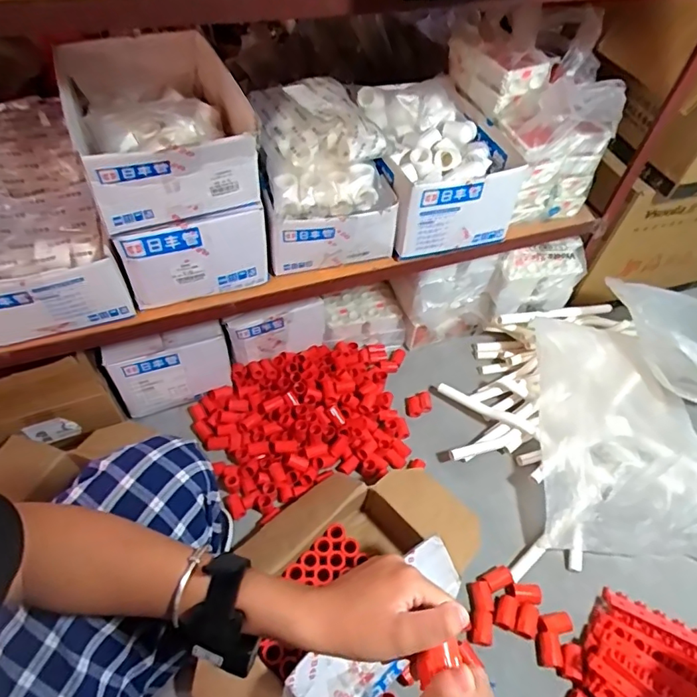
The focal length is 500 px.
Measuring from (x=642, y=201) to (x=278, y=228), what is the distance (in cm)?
73.4

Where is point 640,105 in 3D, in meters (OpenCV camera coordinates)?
(0.549, -0.455, 0.933)

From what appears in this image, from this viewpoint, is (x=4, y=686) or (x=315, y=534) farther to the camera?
(x=315, y=534)

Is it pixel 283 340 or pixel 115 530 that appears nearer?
pixel 115 530

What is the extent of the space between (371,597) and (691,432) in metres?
0.872

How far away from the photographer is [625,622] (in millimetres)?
769

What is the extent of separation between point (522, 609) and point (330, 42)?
1103mm

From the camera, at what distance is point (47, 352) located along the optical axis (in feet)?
2.264

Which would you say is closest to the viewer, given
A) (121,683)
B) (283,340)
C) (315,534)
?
(121,683)

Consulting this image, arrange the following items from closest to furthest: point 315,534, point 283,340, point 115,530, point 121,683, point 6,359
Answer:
point 115,530 → point 121,683 → point 6,359 → point 315,534 → point 283,340

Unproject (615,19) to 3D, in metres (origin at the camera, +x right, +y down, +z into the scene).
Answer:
(0.444, -0.547, 0.826)

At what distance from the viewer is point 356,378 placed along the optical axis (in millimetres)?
1023

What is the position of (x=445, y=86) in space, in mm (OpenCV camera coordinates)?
(172, -467, 887)

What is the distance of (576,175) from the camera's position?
87.9 centimetres

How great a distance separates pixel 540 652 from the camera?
30.25 inches

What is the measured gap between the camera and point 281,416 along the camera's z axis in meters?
0.938

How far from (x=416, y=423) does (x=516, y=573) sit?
1.037 ft

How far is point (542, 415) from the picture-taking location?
93.9 cm

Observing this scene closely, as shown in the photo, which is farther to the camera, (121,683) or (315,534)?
(315,534)

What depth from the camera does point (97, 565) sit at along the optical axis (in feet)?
1.124

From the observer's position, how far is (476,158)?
81.9 centimetres

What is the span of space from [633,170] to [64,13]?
87.2 cm

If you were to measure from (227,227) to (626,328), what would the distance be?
888mm
